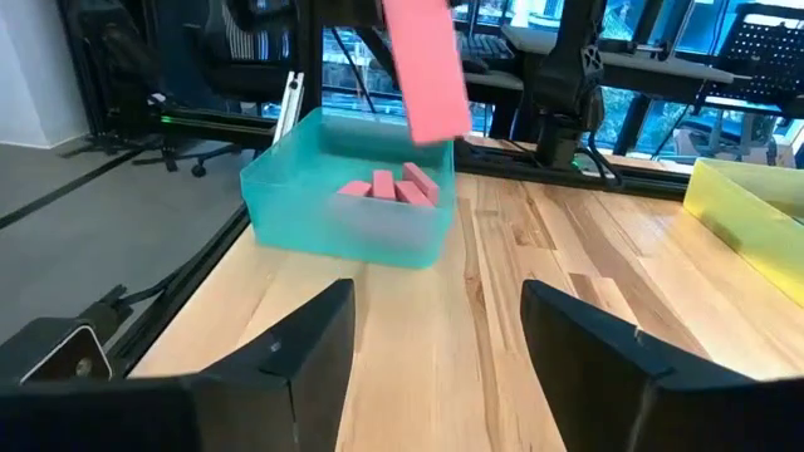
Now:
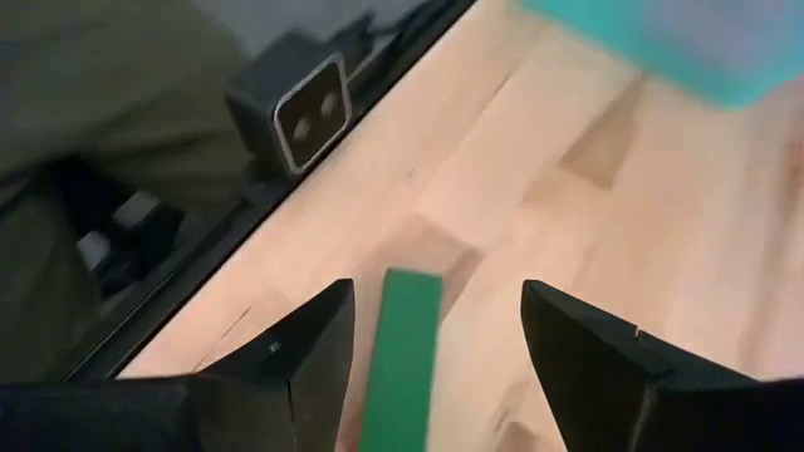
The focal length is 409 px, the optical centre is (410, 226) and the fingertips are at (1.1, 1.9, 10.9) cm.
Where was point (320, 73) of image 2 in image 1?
[74, 338]
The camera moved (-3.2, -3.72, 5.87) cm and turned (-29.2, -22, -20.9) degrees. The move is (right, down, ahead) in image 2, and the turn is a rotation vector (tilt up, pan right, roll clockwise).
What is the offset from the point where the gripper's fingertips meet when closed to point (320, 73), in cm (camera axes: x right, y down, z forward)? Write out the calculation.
Match in image 1: (74, 338)
Lens distortion: small, but there's too little parallax to triangulate reliably
Estimated depth ≈ 16.7 cm
Right of the camera = (x − centre x) × depth / focal length = (320 − 410) × 16.7 / 409 = -3.7 cm
Down from the camera = (y − centre y) × depth / focal length = (73 − 226) × 16.7 / 409 = -6.2 cm
Offset = (right, down, depth) − fingertips = (-3.7, -6.2, 16.7) − (1.1, 1.9, 10.9) = (-4.8, -8.1, 5.8) cm
If I closed now, would that point be between the fingertips? no
